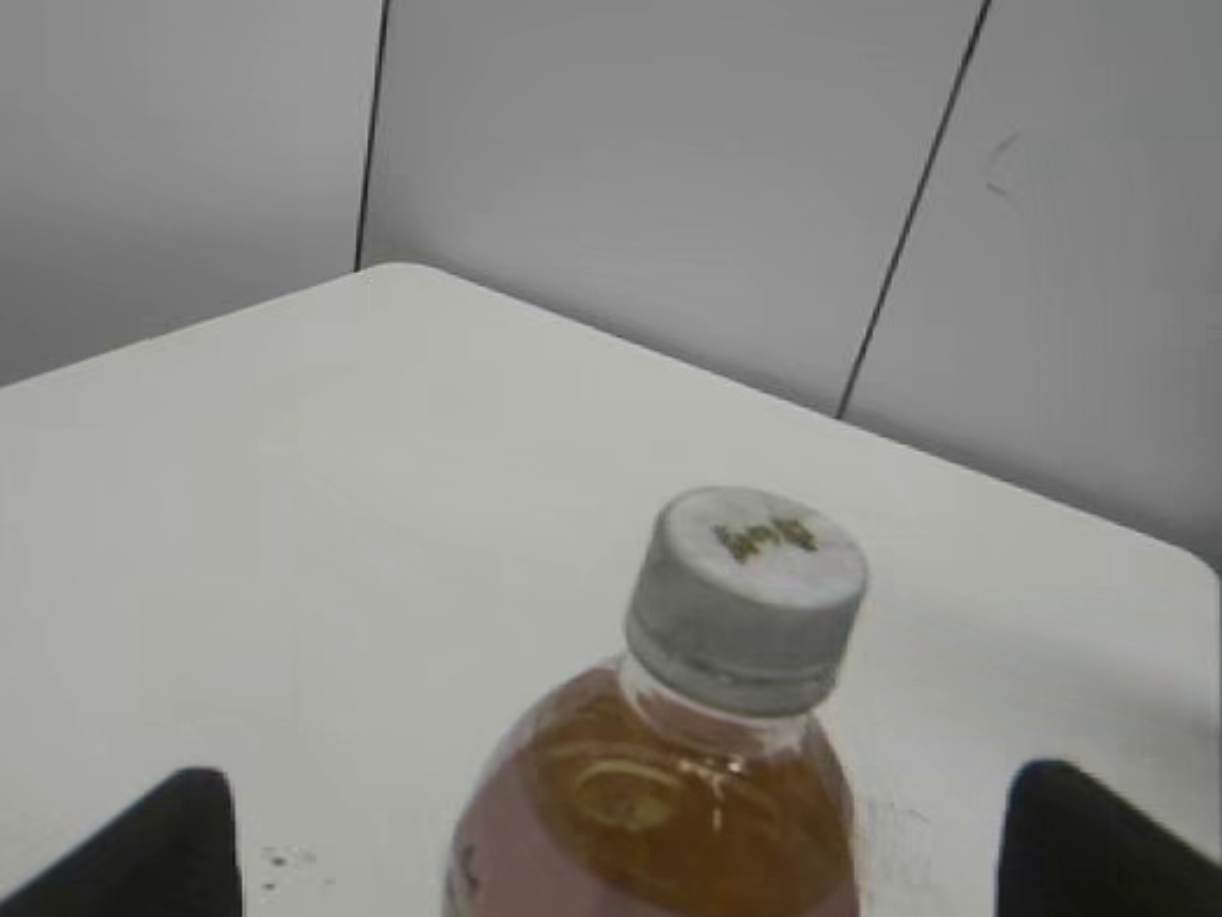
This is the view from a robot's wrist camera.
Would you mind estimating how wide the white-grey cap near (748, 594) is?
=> 28 mm
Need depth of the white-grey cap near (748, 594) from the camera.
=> 143 mm
